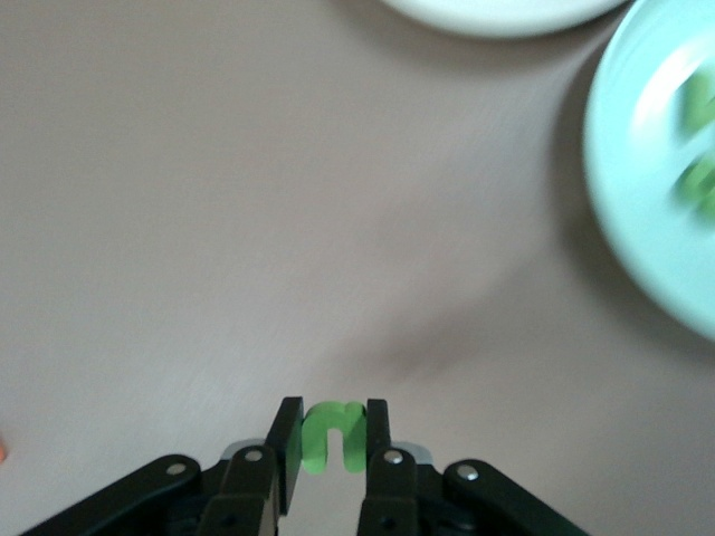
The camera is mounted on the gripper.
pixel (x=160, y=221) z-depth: 23.0 centimeters
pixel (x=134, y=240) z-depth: 23.1 centimeters
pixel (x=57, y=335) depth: 23.3 centimeters
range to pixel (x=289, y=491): 13.1 centimeters
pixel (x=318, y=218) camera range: 22.3 centimeters
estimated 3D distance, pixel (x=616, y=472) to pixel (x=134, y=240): 27.2 centimeters
